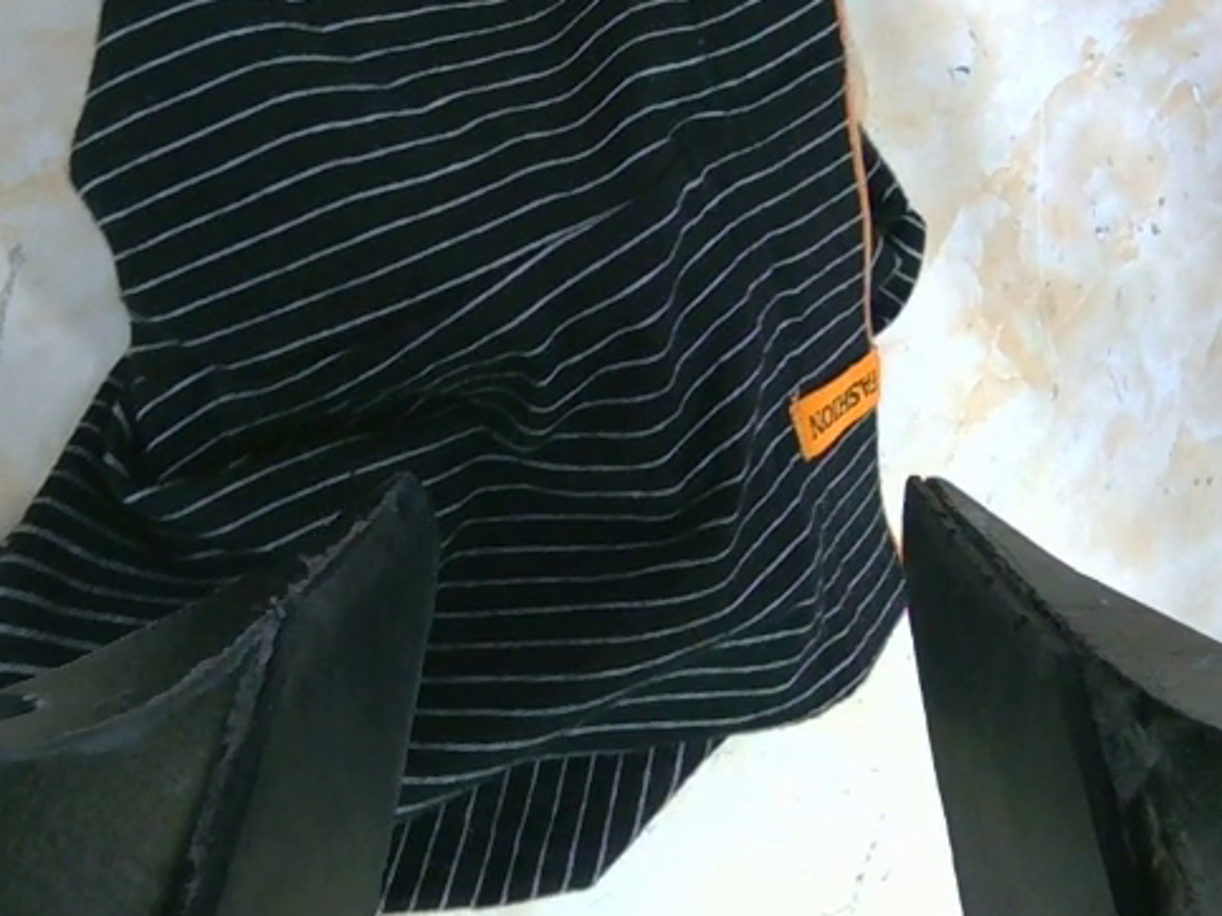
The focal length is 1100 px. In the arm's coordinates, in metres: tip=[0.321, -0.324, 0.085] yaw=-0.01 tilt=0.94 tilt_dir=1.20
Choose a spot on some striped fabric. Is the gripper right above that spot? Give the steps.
Striped fabric: pixel (459, 170)
Going straight down, the gripper lands at: (589, 485)
Offset right in the image ≈ -0.021 m
Offset up in the image ≈ 0.049 m
Image right, in the arm's axes = (cos(yaw), sin(yaw)) = (cos(-0.01), sin(-0.01)) = (1.000, -0.010)
Image up, in the arm's axes = (-sin(yaw), cos(yaw)) = (0.010, 1.000)
Move = offset right × image right + offset up × image up = -0.021 × (1.000, -0.010) + 0.049 × (0.010, 1.000) = (-0.021, 0.049) m
Goal = tip + move = (0.321, -0.324) + (-0.021, 0.049) = (0.300, -0.275) m
Length of the move = √((-0.021)² + 0.049²) = 0.053 m
Lined up (within 0.02 m)? 0.053 ≥ 0.02, so no
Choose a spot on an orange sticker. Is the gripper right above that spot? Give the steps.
Orange sticker: pixel (841, 403)
Going straight down, the gripper lands at: (589, 485)
Offset right in the image ≈ 0.045 m
Offset up in the image ≈ 0.012 m
Image right, in the arm's axes = (cos(yaw), sin(yaw)) = (cos(-0.01), sin(-0.01)) = (1.000, -0.010)
Image up, in the arm's axes = (-sin(yaw), cos(yaw)) = (0.010, 1.000)
Move = offset right × image right + offset up × image up = 0.045 × (1.000, -0.010) + 0.012 × (0.010, 1.000) = (0.045, 0.012) m
Goal = tip + move = (0.321, -0.324) + (0.045, 0.012) = (0.366, -0.312) m
Length of the move = √(0.045² + 0.012²) = 0.047 m
Lined up (within 0.02 m)? 0.047 ≥ 0.02, so no
